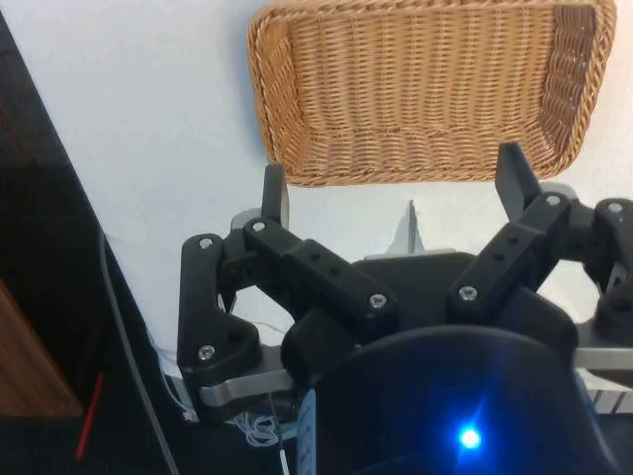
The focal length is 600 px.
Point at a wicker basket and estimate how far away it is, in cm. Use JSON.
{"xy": [379, 91], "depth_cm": 58.1}
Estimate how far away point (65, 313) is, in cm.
133.2
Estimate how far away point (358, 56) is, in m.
0.56
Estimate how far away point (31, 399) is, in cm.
108.9
